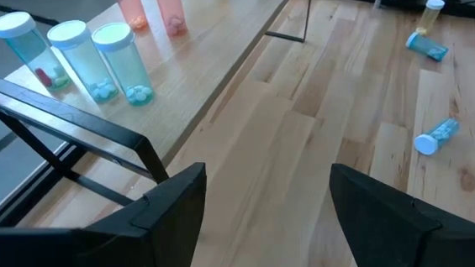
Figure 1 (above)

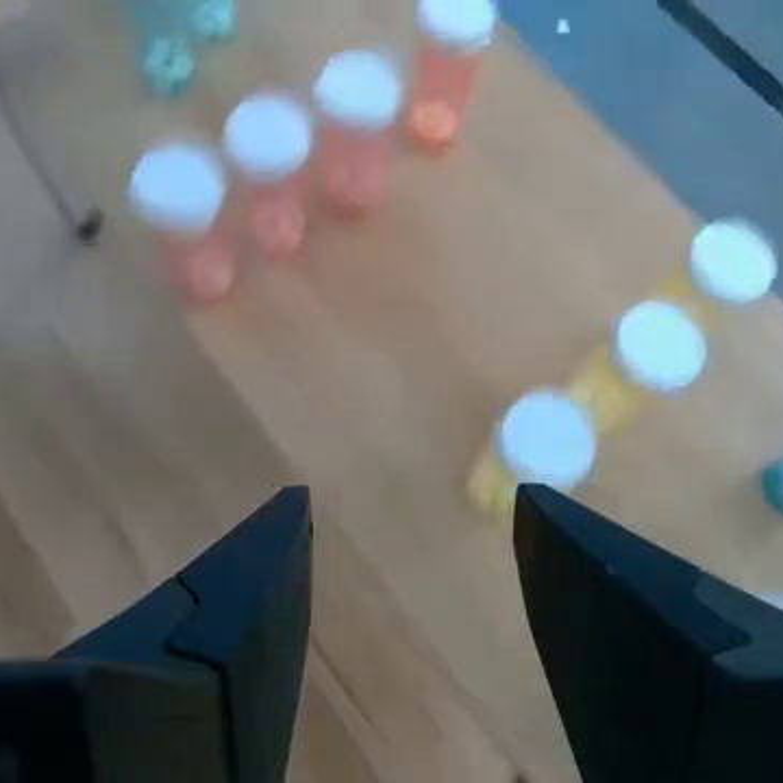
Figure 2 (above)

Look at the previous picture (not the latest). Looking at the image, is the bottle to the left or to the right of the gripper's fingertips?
left

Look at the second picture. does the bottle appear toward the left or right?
left

